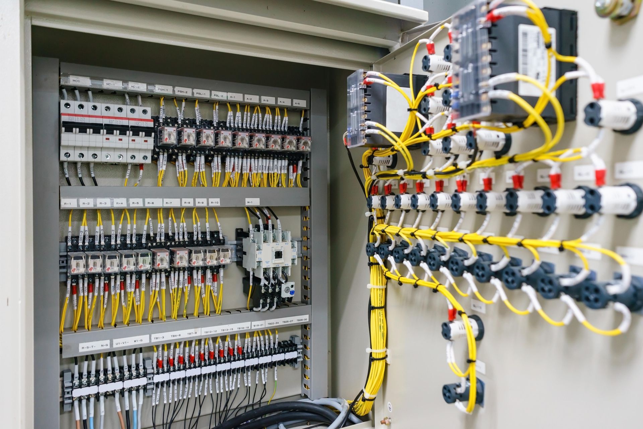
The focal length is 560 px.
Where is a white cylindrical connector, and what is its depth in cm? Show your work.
Pixel: (619, 200)
Edge pixels: (600, 198), (640, 202)
Size in the image = sqrt((640 - 600)**2 + (202 - 198)**2) = 40 px
Physical size ~ 3.4 cm
Depth = focal length * physical size / size in the image = 560 * 3.4 / 40 = 47.6 cm
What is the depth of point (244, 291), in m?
0.987
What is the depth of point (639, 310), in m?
0.481
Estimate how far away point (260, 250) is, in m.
0.913
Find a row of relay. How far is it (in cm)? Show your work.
Pixel: (148, 260)
Edge pixels: (67, 263), (234, 253)
Size in the image = sqrt((234 - 67)**2 + (263 - 253)**2) = 167 px
Physical size ~ 25.7 cm
Depth = focal length * physical size / size in the image = 560 * 25.7 / 167 = 86.2 cm
